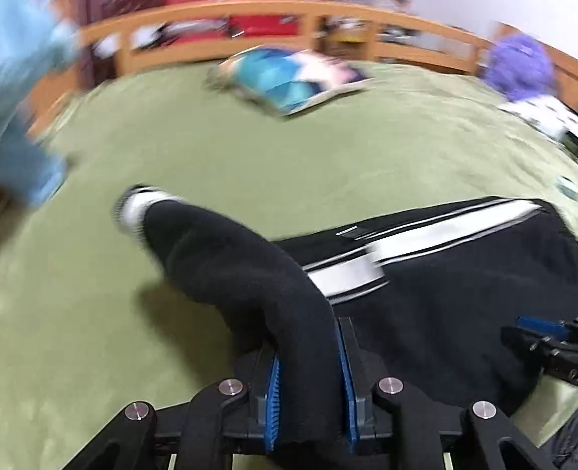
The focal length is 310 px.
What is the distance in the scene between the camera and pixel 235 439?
68 millimetres

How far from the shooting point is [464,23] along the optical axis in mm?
1394

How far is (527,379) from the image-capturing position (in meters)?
0.214

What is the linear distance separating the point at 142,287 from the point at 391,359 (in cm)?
26.8

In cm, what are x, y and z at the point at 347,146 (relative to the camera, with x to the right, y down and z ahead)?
(11.0, -17.1, 56.8)

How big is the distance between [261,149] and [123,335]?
1.280 feet

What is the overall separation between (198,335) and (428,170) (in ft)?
1.577

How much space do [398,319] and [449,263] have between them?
11.0 centimetres

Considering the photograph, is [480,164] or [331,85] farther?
[331,85]

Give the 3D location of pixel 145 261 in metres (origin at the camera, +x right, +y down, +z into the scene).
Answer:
(-0.174, 0.030, 0.345)

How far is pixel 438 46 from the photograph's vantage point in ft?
5.147

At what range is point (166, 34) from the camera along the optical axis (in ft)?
4.764

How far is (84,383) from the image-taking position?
226mm

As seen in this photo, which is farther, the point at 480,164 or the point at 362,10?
the point at 362,10

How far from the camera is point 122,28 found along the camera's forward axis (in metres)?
0.744

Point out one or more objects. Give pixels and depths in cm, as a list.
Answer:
- wooden rail (264,7): 85.4 cm
- green bed cover (113,352): 25.6 cm
- blue-patterned pillow (284,80): 64.0 cm

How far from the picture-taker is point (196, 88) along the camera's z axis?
2.608 feet

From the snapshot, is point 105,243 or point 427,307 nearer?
point 427,307
